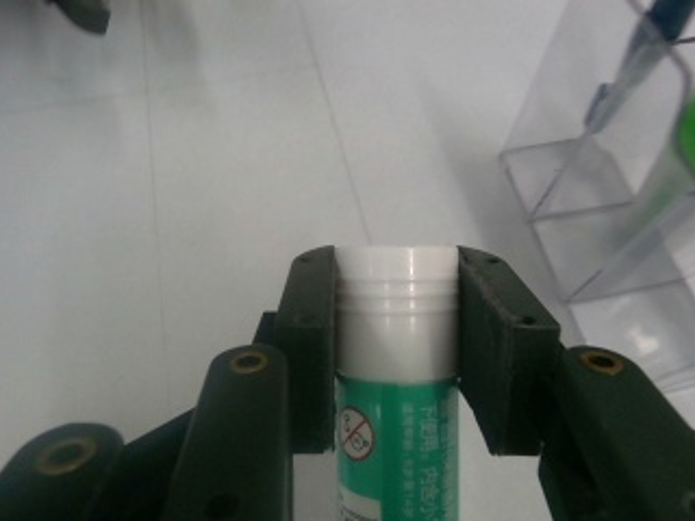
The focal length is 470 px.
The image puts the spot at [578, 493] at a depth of 6 centimeters.
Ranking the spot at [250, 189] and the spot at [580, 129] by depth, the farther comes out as the spot at [250, 189].
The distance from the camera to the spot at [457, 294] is 9 centimeters.
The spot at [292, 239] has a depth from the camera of 21 centimeters.
